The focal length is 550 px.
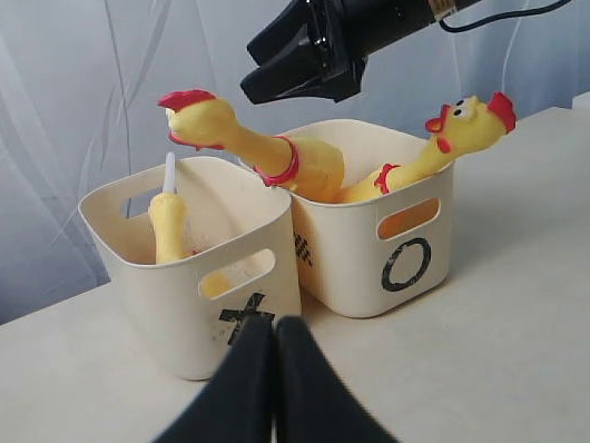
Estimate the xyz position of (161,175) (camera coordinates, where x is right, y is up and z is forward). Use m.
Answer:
(-0.168, 0.059, 0.685)

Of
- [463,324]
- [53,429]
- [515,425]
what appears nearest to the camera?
[515,425]

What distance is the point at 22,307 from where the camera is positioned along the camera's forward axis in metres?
0.86

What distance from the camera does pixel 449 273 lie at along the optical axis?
649 mm

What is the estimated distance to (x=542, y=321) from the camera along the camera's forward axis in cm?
55.8

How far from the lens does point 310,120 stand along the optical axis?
95.0 centimetres

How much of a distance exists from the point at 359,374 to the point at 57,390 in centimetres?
30.6

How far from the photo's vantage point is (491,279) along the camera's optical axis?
62.8cm

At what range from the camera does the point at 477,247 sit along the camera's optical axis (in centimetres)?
69.2

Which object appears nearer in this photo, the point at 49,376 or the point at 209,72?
the point at 49,376

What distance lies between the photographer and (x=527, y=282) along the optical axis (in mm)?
618

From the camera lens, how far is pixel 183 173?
0.70m

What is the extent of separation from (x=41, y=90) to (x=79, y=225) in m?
0.21

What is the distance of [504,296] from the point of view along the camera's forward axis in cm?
59.9

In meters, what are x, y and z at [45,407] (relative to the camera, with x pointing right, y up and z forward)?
(-0.246, -0.183, 0.537)

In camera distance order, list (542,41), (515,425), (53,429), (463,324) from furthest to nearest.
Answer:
1. (542,41)
2. (463,324)
3. (53,429)
4. (515,425)

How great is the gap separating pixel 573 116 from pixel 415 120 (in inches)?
11.20

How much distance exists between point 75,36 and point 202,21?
184 mm

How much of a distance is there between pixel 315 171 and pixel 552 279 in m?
0.28

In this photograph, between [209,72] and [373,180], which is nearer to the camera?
[373,180]

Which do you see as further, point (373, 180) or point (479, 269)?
point (479, 269)

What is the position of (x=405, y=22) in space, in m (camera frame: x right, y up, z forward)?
(0.084, 0.151, 0.420)

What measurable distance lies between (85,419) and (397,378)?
29.5cm
